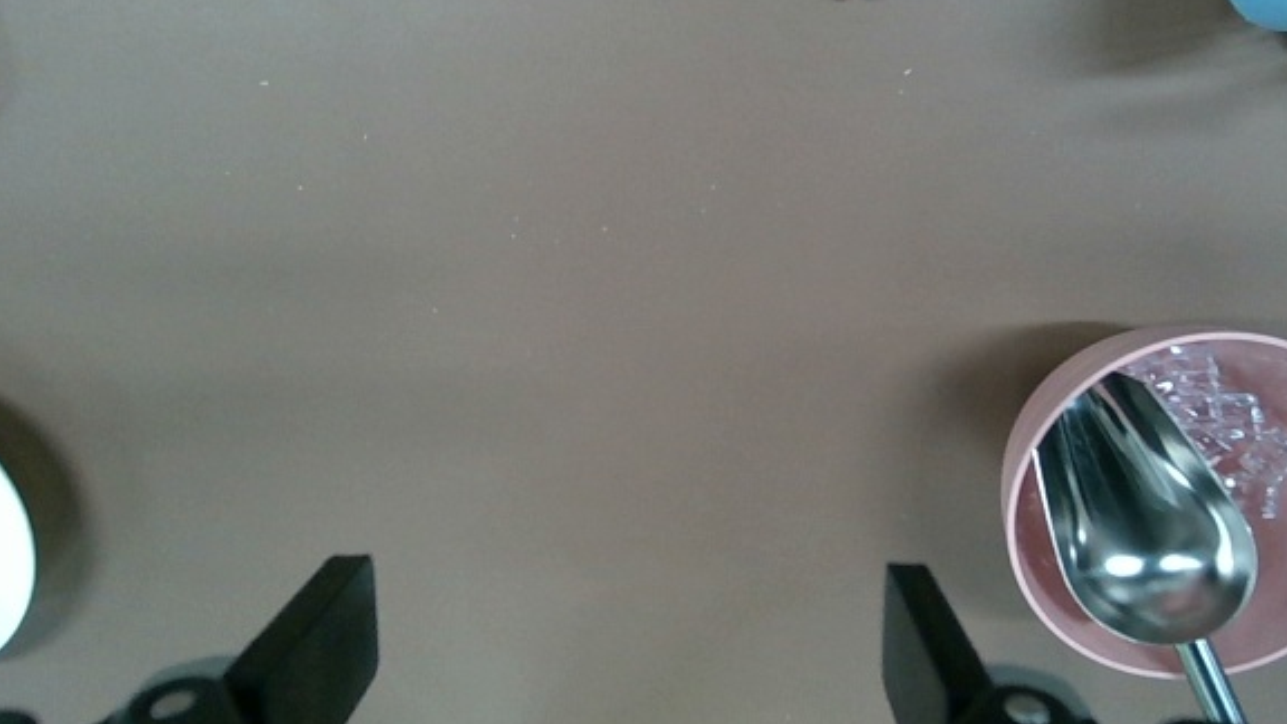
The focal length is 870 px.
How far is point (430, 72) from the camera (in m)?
0.497
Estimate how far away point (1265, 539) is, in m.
0.496
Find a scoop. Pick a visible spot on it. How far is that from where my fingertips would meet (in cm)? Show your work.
Where the fingertips would meet: pixel (636, 582), depth ≈ 16.4 cm
Scoop: pixel (1158, 555), depth ≈ 45.2 cm
Forward = object depth - fingertip depth = 45.2 - 16.4 = 28.8 cm
Right of the fingertips ≈ 25.6 cm
Down from the fingertips ≈ 9.2 cm
Total distance = √(forward² + right² + down²) = √(28.8² + 25.6² + 9.2²) = 39.6 cm
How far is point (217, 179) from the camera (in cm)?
51.8
